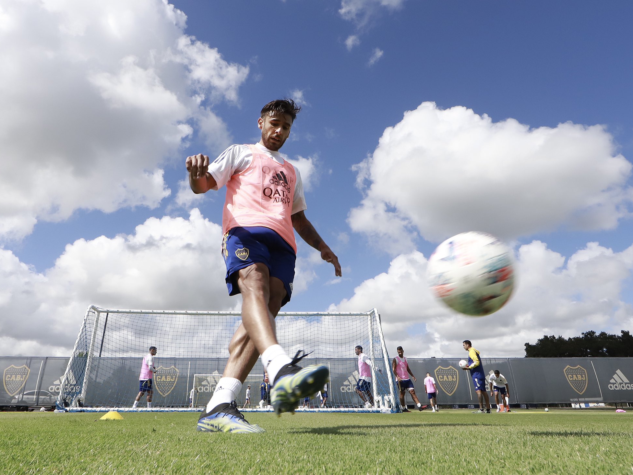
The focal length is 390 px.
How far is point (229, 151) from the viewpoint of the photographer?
295 cm

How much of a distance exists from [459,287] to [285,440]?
4.61ft

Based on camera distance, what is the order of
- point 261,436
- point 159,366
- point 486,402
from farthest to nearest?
point 159,366 → point 486,402 → point 261,436

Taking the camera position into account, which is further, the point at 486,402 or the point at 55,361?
the point at 55,361

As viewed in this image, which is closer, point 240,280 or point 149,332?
point 240,280

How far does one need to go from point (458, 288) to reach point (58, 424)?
3555 millimetres

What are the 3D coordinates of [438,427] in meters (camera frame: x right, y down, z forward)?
(0.99, 1.54, 3.16)

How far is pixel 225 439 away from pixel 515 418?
17.8ft

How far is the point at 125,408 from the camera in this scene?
10.5m

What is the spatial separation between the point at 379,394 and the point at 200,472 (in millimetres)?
11933

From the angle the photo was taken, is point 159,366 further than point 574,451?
Yes

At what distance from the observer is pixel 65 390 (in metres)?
10.0

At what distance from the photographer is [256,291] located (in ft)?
7.85

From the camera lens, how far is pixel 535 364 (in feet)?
70.1

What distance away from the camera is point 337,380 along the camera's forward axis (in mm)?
17357

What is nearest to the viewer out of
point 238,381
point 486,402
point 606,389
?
point 238,381

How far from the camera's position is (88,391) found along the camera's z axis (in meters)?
13.8

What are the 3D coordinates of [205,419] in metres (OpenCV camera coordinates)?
(-0.72, 1.17, 2.52)

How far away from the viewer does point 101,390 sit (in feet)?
48.6

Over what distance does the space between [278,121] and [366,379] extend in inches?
402

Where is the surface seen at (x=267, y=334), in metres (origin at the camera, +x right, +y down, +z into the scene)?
(-0.27, 0.54, 2.17)

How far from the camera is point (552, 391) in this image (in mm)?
20914

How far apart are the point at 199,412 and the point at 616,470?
8731 millimetres
